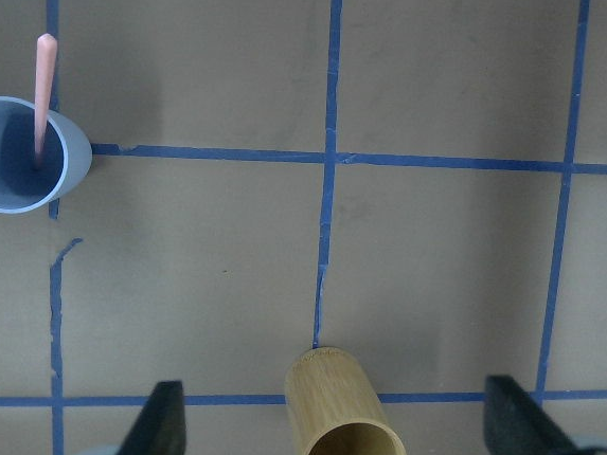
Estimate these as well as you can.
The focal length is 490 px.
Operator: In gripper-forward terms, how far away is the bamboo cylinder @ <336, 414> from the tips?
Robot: 19.3 cm
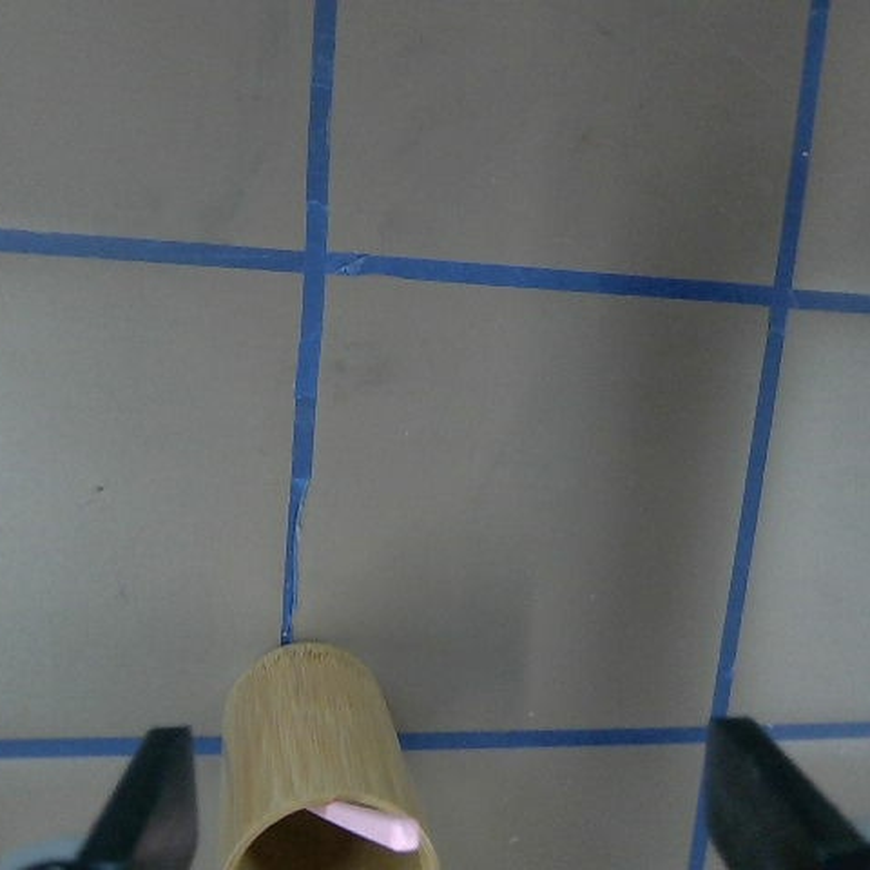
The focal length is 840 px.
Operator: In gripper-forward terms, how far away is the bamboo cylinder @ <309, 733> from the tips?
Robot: 16.5 cm
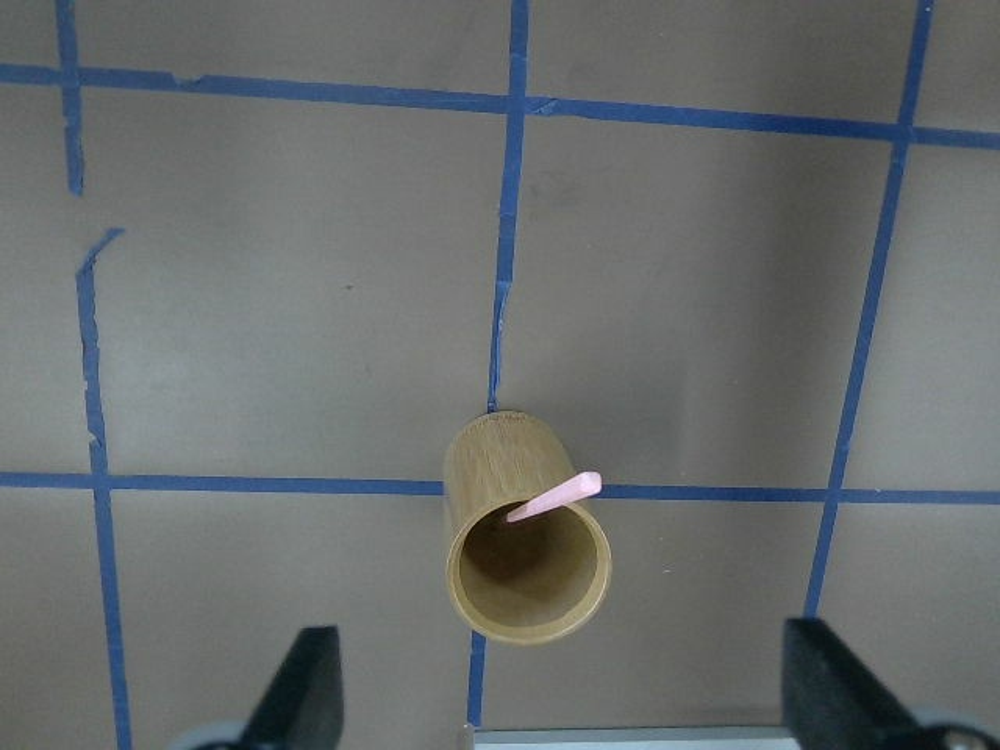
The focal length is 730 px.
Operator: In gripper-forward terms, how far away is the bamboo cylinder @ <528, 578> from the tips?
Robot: 24.4 cm
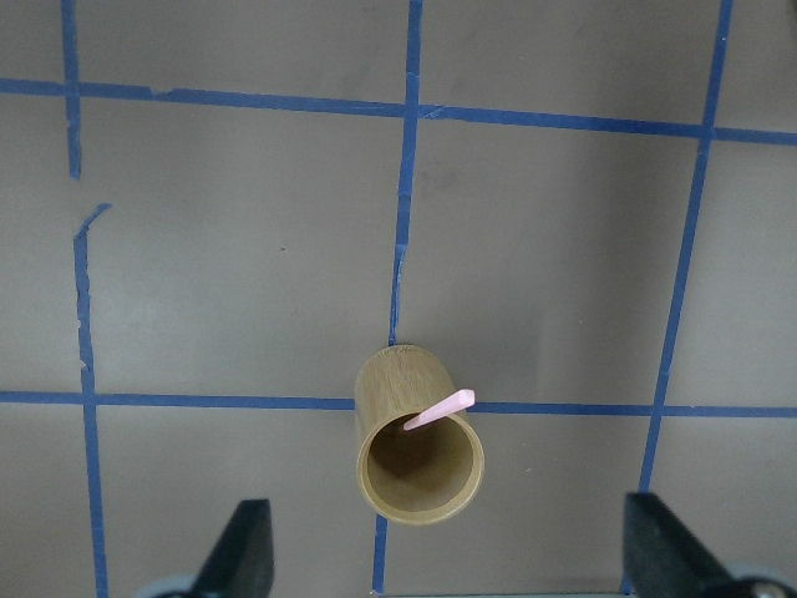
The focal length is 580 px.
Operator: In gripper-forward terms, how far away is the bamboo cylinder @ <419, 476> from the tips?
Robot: 25.3 cm
